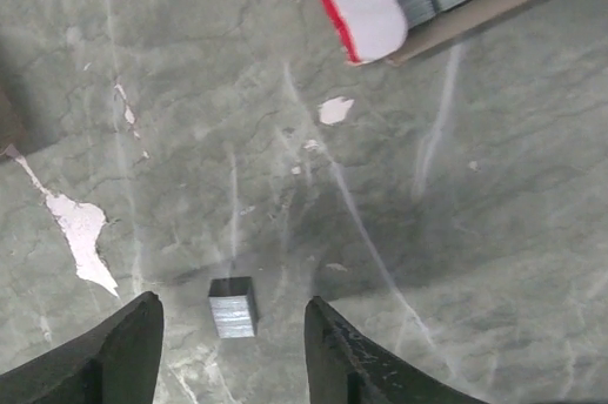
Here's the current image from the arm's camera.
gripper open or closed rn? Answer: The gripper is open.
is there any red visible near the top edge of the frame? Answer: Yes, there's a red and white item at the top edge.
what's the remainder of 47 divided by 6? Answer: The remainder is 5.
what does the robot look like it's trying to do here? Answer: It looks like it's lining up to pick up the small silvery block between its fingers.
The thing near (x=520, y=254) is how far from the camera? (in centimetres) Just the number. Answer: 14.0
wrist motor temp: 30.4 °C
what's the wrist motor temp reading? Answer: The wrist motor temperature reads 30.4 °C.
How wide is the staples near (x=233, y=309), so I know how far to open the claw? (in centimetres) Just the number. Answer: 1.5
